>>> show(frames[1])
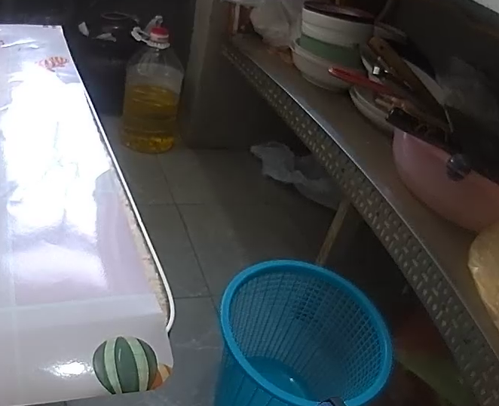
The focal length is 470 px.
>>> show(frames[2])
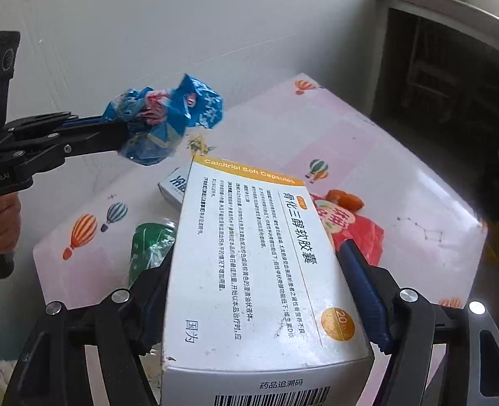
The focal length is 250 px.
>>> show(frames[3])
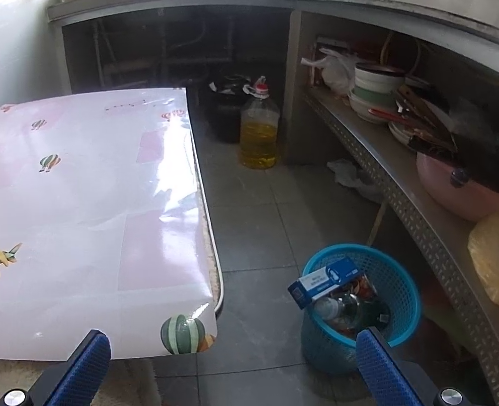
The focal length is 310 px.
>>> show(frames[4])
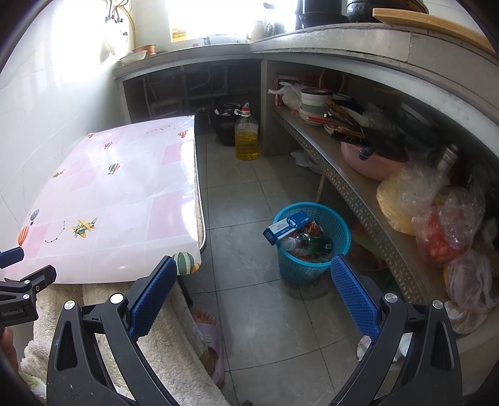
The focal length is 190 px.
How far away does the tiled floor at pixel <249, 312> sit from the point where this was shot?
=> 56.0 cm
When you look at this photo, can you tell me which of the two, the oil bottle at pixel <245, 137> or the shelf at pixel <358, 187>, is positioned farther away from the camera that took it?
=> The oil bottle
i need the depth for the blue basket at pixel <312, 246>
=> 56.1 cm
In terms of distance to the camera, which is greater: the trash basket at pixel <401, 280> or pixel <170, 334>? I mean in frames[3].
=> The trash basket at pixel <401, 280>
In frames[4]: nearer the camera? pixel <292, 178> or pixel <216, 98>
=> Pixel <292, 178>
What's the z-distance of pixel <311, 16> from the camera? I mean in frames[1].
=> 85.3 cm
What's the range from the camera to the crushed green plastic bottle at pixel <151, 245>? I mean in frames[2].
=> 27.8 cm
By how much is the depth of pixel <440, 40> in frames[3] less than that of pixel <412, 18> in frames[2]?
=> 45.1 cm
